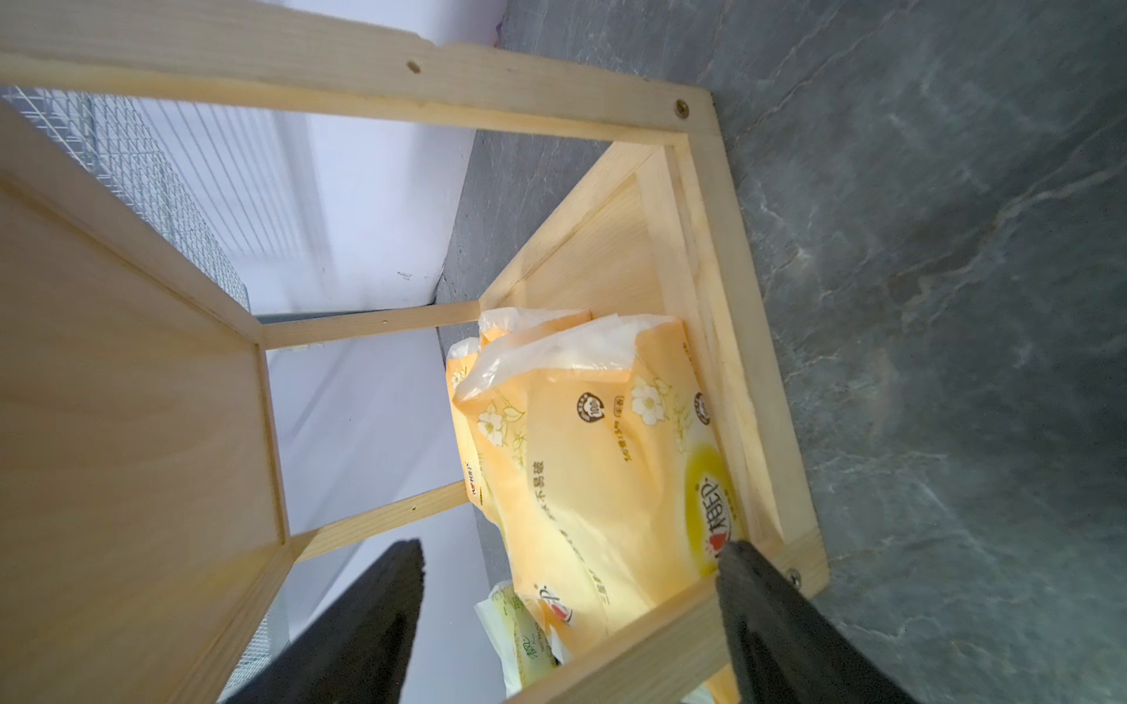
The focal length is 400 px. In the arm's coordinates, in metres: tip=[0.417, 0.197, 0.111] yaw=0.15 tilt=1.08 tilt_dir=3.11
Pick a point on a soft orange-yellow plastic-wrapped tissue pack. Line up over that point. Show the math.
Soft orange-yellow plastic-wrapped tissue pack: at (581, 404)
Where the gripper would land: (790, 465)
Error right in the picture ≈ -0.040 m
Error up in the picture ≈ 0.017 m
Picture right, in the arm's axes = (cos(yaw), sin(yaw)) = (cos(0.15), sin(0.15)) = (0.989, 0.149)
Picture up, in the arm's axes = (-sin(yaw), cos(yaw)) = (-0.149, 0.989)
Move = error right * picture right + error up * picture up = -0.040 * (0.989, 0.149) + 0.017 * (-0.149, 0.989) = (-0.042, 0.011) m
New position = tip + move = (0.417, 0.197) + (-0.042, 0.011) = (0.375, 0.208) m
Distance to move = sqrt((-0.042)^2 + 0.011^2) = 0.043 m
Lined up before the move (within 0.02 m)? 0.043 >= 0.02, so no
